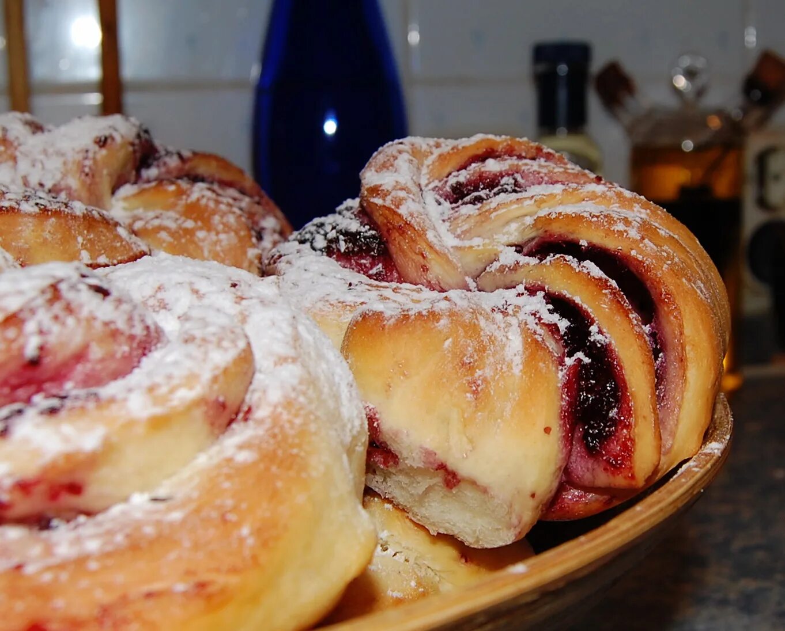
the braided pastry bun at column 512, row 333 physical width ... 10.1 cm
the braided pastry bun at column 512, row 333 depth value ... 29.6 cm
range to the wicker serving plate ... 25.9 cm
